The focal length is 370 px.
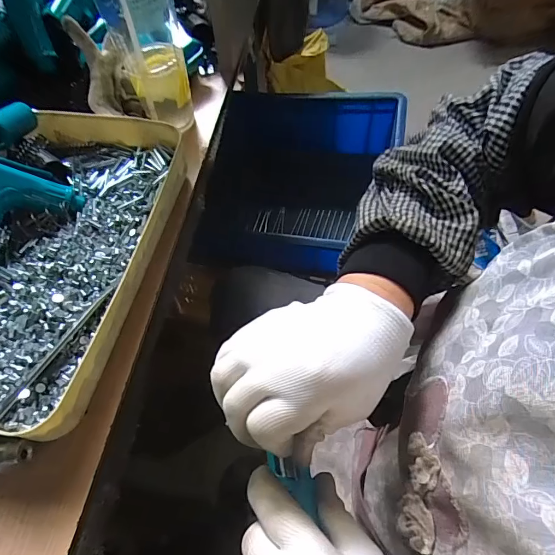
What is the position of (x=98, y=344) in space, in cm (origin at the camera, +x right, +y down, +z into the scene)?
(-14.1, 5.3, 28.3)

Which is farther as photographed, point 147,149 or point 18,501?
point 147,149

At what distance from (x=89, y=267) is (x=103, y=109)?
8.82 inches

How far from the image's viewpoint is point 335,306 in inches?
9.35

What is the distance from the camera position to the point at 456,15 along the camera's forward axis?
65.60 inches

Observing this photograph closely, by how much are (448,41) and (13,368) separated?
1.996m

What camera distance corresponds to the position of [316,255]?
0.729 meters

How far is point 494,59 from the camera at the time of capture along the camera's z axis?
1.688m

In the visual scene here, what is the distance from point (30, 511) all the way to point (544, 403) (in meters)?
0.327

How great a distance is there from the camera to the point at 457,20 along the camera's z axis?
1667mm

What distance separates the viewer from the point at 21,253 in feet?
1.186

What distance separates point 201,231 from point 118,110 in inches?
10.73

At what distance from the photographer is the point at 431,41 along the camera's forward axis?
170.5cm

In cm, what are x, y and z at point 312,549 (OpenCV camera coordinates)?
(1.8, 13.9, 17.9)

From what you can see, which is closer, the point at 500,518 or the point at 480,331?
the point at 500,518

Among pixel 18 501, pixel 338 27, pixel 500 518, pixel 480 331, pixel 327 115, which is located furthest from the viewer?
pixel 338 27

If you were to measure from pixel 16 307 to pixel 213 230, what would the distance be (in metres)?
0.433

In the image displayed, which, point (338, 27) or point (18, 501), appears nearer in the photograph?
point (18, 501)

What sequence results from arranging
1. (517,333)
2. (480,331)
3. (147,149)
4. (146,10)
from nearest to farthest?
(517,333) → (480,331) → (146,10) → (147,149)

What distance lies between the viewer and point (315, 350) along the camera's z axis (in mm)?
205

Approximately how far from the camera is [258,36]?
868 mm

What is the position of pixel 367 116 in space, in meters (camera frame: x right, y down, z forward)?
(0.164, -0.291, 0.722)

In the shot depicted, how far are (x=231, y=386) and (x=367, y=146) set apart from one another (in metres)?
0.695
